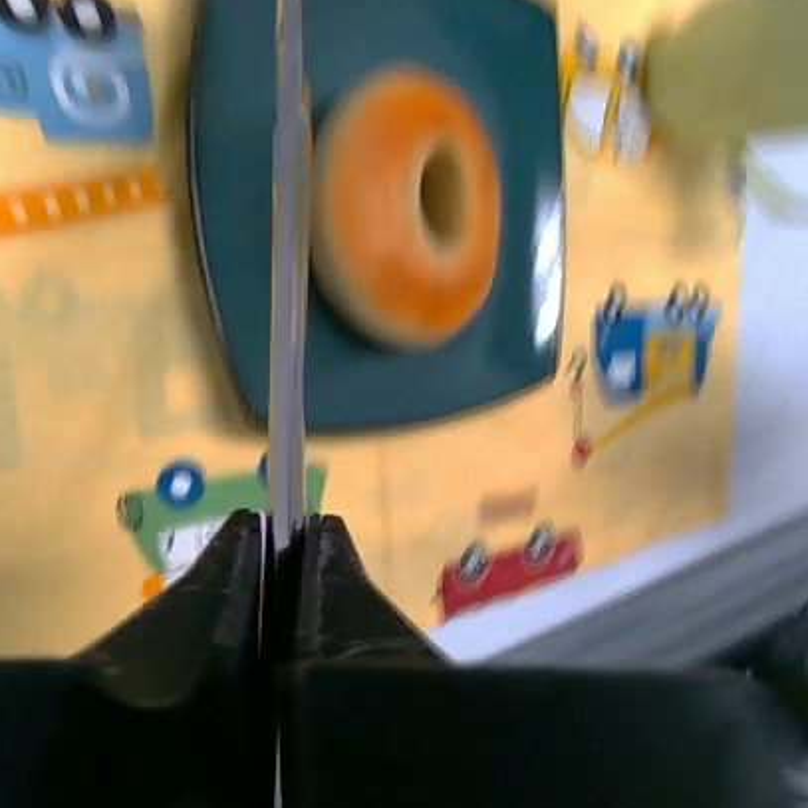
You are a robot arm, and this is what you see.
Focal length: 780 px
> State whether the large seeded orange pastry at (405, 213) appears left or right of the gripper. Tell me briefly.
Should be right.
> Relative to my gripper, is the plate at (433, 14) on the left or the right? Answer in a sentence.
I'd say right.
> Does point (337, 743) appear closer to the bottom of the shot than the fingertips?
Yes.
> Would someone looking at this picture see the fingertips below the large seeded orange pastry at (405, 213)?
Yes.
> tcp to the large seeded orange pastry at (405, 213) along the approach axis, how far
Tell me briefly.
0.154 m or so.
